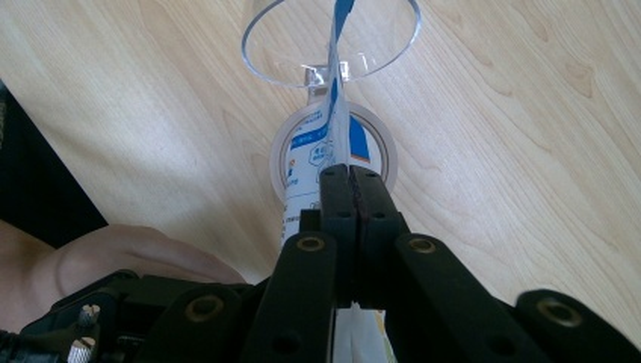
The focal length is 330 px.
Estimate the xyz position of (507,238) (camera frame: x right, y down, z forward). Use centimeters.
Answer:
(17.3, 5.2, 30.1)

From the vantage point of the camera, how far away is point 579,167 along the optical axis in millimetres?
303

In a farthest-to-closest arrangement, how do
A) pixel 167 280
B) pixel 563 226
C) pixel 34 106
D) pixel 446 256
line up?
pixel 563 226
pixel 34 106
pixel 167 280
pixel 446 256

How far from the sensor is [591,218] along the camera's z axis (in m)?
0.305

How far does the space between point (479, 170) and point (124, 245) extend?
28.3 cm

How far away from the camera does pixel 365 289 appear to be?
0.286 feet

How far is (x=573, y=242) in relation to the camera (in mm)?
304

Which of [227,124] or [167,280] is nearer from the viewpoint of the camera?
[167,280]

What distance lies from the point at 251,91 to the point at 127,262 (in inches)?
6.93

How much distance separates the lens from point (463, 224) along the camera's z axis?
29.9 centimetres

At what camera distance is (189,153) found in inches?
11.31

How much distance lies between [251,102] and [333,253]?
241 millimetres

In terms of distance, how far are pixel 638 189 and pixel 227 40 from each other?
0.402m

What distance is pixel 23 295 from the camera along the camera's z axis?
163 millimetres

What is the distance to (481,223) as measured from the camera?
0.984 feet

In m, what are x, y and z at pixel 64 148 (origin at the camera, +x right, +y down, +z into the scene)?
(-0.222, -0.028, 0.283)

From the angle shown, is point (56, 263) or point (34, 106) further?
point (34, 106)
